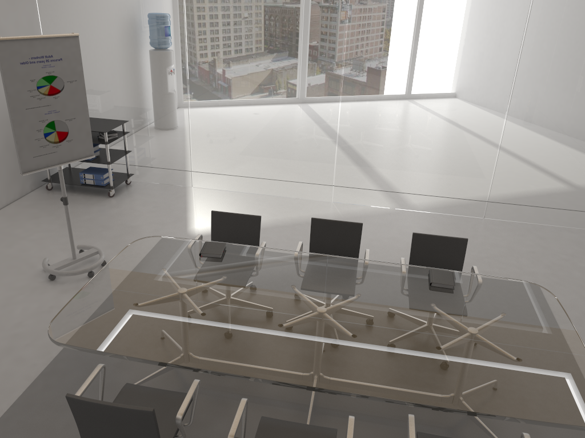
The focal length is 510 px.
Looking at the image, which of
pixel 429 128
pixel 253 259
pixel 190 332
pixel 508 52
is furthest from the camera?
pixel 429 128

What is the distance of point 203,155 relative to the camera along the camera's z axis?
21.5 ft

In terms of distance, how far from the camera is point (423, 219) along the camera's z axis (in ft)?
20.1

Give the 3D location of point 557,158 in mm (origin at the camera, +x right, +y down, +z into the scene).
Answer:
(3035, -696, 5794)

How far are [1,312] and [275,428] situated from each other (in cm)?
275

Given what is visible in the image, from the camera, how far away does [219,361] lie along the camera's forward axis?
265 cm

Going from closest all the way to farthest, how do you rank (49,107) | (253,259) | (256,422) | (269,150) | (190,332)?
(190,332) → (256,422) → (253,259) → (49,107) → (269,150)

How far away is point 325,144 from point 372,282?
10.1 feet

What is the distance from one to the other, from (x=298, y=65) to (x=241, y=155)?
1338mm

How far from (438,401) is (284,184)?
14.3 ft

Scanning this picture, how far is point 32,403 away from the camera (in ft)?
10.8

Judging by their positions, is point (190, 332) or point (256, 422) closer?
point (190, 332)

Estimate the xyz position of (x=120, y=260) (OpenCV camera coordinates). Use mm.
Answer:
(-1207, 294, 3549)

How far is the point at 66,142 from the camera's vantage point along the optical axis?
14.3 ft

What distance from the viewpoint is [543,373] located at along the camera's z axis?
105 inches

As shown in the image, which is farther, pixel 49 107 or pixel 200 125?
pixel 200 125

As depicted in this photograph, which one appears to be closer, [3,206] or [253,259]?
[253,259]

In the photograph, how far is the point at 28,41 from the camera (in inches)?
152

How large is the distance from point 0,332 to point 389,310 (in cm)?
297

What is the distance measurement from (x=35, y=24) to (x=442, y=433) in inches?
246

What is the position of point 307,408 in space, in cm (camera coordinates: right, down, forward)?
(10, 125, 333)

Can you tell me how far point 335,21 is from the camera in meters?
5.61

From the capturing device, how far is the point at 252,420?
3.23 metres
